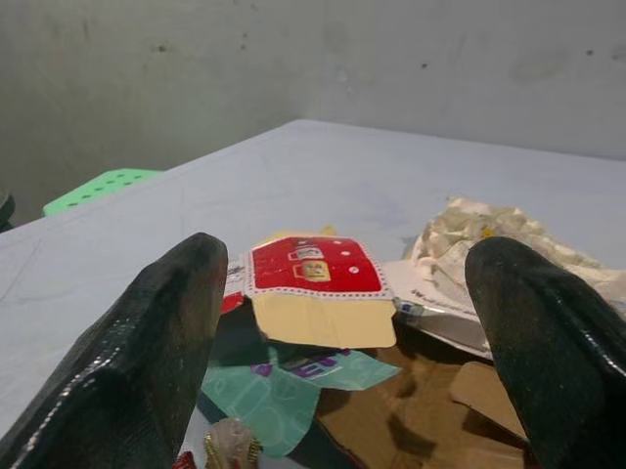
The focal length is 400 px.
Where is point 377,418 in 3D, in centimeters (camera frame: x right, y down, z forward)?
(2.9, 8.4, 17.5)

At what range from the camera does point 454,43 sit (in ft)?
2.393

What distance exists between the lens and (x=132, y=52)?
34.50 inches

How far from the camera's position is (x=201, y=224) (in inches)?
14.19

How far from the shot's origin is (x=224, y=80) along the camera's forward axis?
0.843m

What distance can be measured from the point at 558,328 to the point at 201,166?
48.8cm

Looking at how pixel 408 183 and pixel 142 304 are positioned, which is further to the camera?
pixel 408 183

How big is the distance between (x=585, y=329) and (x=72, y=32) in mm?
1134

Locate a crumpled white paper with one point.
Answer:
[509,234]

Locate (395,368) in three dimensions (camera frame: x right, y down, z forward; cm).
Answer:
(3.3, 5.5, 15.7)

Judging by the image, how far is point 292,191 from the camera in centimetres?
43.8

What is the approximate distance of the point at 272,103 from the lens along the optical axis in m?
0.840

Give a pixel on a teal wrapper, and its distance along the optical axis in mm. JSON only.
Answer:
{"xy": [283, 391], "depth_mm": 149}

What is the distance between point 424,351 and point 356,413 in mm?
69

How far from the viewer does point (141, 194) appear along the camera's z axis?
41.6cm

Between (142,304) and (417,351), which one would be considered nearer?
(142,304)

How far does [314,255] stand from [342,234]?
0.109 metres

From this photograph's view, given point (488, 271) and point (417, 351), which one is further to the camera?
point (417, 351)

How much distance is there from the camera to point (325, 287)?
0.219 meters
